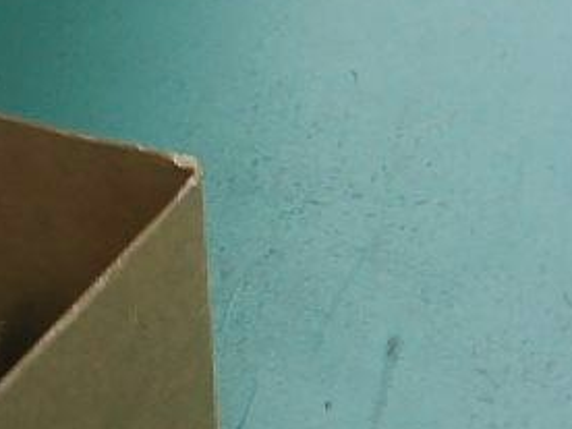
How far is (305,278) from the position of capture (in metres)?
0.449

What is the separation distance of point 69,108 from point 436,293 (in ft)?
0.638

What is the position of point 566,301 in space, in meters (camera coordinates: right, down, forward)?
(0.123, 0.038, 0.442)

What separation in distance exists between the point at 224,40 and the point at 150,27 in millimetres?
38

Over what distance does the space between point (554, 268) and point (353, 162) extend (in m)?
0.105

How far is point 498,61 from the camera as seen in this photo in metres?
0.509

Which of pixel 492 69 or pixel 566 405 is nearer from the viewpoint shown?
pixel 566 405

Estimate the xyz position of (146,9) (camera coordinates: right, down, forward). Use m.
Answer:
(-0.070, -0.103, 0.526)

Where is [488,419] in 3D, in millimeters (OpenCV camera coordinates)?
(83, 85, 416)

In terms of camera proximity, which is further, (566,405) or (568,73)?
(568,73)

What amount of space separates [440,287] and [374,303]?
31 mm

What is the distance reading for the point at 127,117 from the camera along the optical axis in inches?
19.41

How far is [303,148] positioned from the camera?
484 millimetres

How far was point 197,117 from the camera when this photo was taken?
0.493m

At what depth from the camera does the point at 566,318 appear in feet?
1.437

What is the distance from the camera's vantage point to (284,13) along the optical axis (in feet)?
1.719

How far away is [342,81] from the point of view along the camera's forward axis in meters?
0.503

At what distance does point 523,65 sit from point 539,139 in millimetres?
45

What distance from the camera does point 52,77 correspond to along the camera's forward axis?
0.504m

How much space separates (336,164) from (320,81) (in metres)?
0.048
